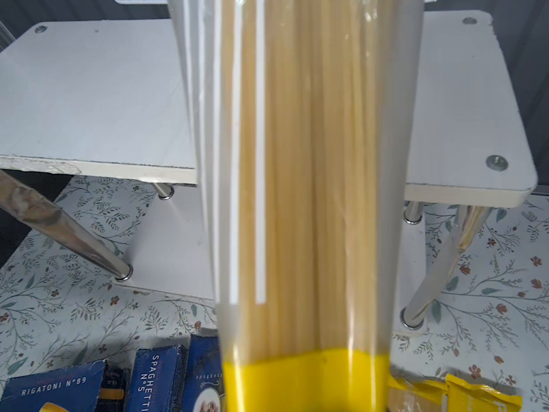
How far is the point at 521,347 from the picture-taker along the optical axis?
383mm

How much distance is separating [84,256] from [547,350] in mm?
672

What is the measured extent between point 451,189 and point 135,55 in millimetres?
315

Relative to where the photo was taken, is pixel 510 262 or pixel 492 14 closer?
pixel 492 14

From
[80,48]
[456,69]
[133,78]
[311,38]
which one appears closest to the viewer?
[311,38]

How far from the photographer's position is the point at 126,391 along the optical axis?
1.537 ft

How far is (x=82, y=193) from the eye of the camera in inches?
30.09

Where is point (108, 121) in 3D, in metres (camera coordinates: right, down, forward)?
(-0.131, -0.063, 0.265)

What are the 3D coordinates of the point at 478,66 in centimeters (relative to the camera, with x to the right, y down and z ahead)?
(15.8, -10.0, 21.7)

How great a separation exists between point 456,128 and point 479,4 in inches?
12.32

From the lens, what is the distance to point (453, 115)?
19.5 centimetres

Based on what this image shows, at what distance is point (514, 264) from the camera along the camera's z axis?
1.474 ft

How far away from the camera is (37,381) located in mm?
447

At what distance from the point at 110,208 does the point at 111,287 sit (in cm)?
19.3

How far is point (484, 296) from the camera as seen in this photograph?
43.3cm

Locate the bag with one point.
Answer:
[297,170]

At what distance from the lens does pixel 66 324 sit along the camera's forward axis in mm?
572

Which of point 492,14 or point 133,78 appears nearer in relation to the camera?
point 133,78
